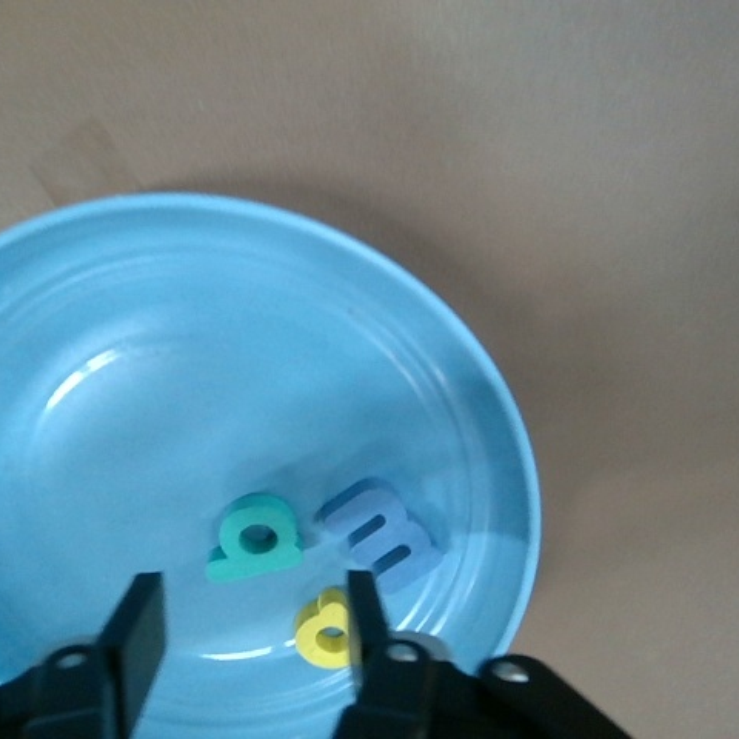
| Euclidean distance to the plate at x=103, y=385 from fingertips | 76 millimeters |
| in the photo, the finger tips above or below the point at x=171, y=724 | above |
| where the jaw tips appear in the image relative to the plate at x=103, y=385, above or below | below |
